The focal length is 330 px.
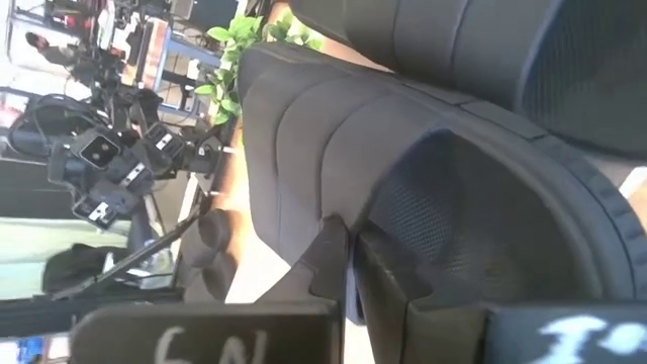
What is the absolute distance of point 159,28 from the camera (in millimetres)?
1942

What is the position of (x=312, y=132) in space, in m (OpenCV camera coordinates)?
(-0.003, -0.019, 0.130)

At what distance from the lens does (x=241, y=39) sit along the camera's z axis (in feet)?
1.17

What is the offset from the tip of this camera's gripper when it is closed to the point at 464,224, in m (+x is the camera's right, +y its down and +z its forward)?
(0.038, -0.004, 0.001)

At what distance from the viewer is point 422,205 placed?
117mm

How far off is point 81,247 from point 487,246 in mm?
3959

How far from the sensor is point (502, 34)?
0.10 metres

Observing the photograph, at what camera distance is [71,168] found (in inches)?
19.97

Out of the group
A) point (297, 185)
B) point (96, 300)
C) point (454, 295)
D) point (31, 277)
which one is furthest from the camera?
point (31, 277)

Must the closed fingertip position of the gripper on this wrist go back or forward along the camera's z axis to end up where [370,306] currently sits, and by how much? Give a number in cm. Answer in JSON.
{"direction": "back", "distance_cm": 2.3}

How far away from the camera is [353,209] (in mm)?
104

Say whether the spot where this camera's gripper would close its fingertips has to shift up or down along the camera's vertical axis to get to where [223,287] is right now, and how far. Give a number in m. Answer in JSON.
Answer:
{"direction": "down", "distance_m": 0.179}

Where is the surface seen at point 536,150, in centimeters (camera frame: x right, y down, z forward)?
(6.2, -0.9, 9.3)

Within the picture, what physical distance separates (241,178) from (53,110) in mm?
323

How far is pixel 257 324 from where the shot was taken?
0.114 ft

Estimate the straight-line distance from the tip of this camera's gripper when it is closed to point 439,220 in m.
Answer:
0.03

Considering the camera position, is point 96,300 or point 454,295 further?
point 96,300

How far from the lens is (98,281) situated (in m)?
0.72

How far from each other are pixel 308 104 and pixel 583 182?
9.7 cm

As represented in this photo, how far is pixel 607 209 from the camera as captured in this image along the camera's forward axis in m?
0.08

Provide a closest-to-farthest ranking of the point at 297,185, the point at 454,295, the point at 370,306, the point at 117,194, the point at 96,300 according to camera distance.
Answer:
1. the point at 454,295
2. the point at 370,306
3. the point at 297,185
4. the point at 117,194
5. the point at 96,300

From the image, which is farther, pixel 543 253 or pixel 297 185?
pixel 297 185

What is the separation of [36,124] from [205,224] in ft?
1.08

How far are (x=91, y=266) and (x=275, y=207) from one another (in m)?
3.64

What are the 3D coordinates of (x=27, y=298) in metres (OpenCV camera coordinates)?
(-0.609, 0.242, 0.675)

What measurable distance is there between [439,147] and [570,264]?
0.154 feet

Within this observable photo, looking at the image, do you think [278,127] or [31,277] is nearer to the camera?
[278,127]
